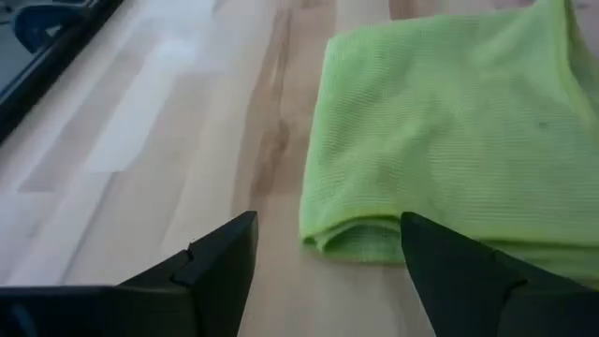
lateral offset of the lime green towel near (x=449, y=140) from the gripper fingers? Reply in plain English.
The side-to-side move that centers the gripper on the lime green towel near (x=449, y=140) is 5.8 cm to the right.
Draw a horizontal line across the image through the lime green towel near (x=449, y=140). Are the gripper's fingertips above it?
No.
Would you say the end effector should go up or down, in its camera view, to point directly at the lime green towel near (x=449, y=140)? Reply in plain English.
In the gripper's camera frame, the direction toward the lime green towel near (x=449, y=140) is up.
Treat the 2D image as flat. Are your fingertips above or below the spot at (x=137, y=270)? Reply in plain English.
The fingertips appear above the spot at (x=137, y=270) in the 2D image.
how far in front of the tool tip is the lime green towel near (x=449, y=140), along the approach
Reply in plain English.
In the gripper's forward direction, the gap from the tips to the lime green towel near (x=449, y=140) measures 3.9 cm.
